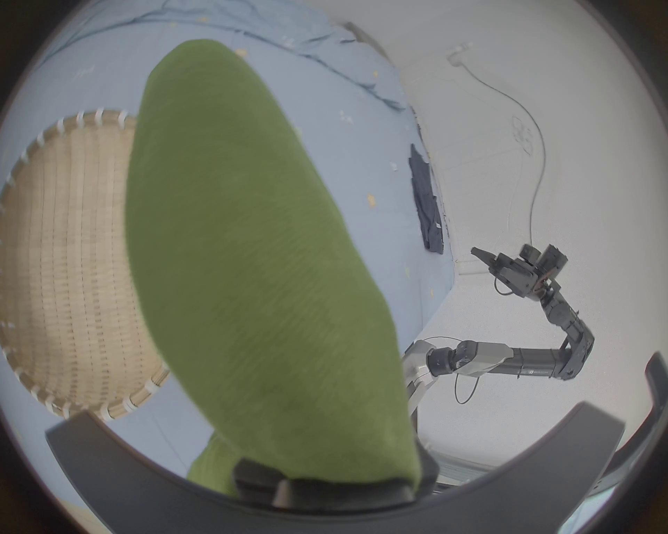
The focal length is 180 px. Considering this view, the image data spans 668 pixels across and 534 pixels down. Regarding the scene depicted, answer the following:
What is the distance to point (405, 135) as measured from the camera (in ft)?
2.213

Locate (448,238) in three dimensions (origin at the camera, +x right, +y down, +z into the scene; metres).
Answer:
(0.645, -0.161, 0.903)

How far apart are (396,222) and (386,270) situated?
0.519ft

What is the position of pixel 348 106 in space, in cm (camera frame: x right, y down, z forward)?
(4.2, -46.1, 40.9)

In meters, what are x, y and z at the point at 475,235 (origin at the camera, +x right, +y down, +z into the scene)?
(0.772, -0.176, 0.822)

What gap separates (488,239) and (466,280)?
0.849 ft

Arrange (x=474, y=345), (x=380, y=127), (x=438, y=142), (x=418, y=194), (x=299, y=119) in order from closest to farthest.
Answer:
(x=299, y=119) → (x=474, y=345) → (x=380, y=127) → (x=418, y=194) → (x=438, y=142)

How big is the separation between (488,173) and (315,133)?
37.15 inches

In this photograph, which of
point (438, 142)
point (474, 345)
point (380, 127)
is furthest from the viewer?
point (438, 142)

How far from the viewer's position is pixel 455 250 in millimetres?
916

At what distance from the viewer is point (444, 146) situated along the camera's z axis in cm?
81.3

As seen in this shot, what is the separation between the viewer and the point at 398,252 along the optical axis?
0.484 meters

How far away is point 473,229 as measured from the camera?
82.1 centimetres

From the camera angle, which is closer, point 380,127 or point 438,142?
point 380,127

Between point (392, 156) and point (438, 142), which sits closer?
point (392, 156)

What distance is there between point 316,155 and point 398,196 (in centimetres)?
32.4

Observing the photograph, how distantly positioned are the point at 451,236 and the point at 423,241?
1.493ft

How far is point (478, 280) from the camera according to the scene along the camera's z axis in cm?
84.7

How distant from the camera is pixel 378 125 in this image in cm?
50.9

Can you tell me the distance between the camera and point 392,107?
64.0 centimetres

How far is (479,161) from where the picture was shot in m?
0.702

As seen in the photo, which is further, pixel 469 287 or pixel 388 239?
pixel 469 287

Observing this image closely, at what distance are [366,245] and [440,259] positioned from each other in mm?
568
